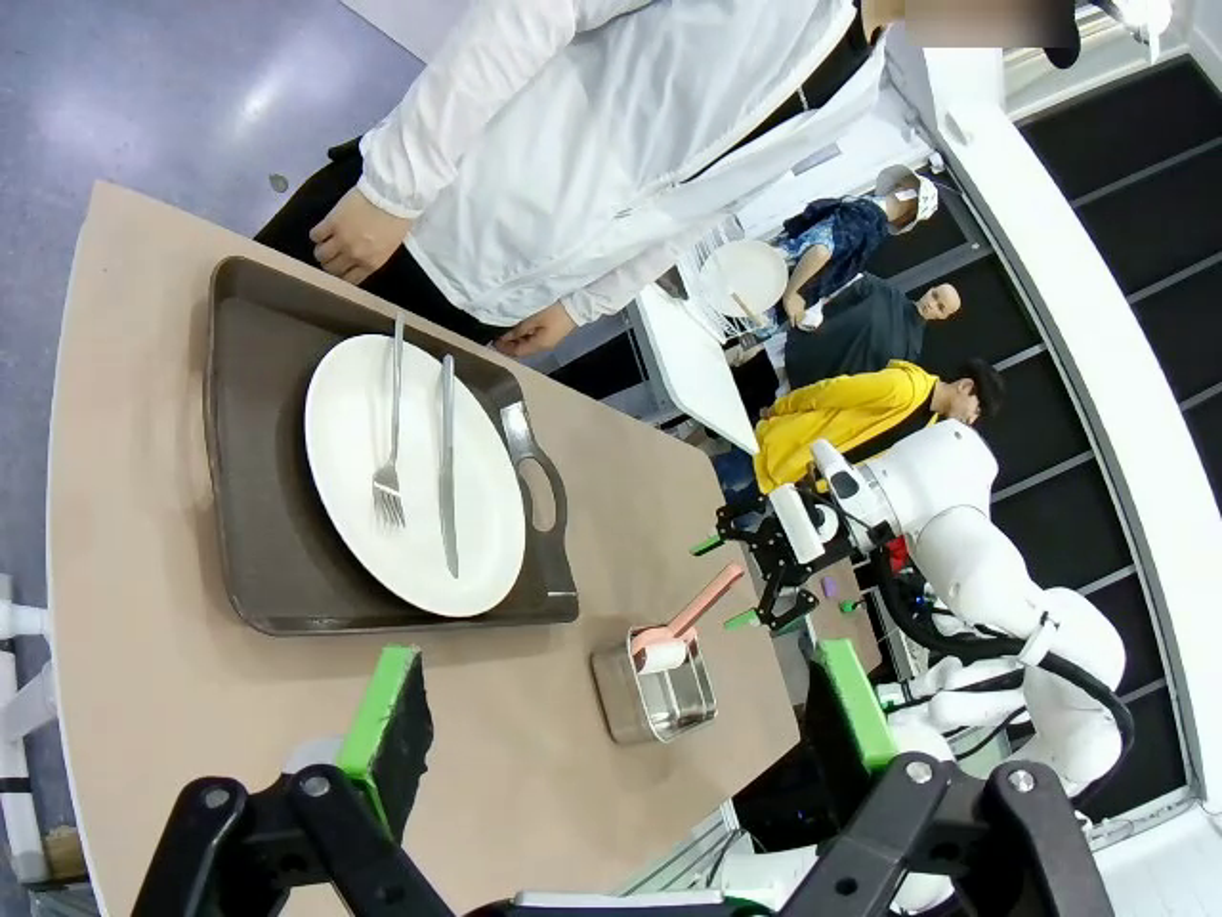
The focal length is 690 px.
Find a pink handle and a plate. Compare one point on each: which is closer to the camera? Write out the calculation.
Pink handle: at (732, 574), depth ≈ 75.9 cm
Plate: at (350, 386), depth ≈ 52.9 cm
Compare the depths: 52.9 < 75.9
Closer: plate
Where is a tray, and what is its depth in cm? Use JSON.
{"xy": [294, 581], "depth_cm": 43.4}
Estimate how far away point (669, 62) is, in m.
0.590
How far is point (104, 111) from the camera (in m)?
1.248
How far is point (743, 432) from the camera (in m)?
1.765
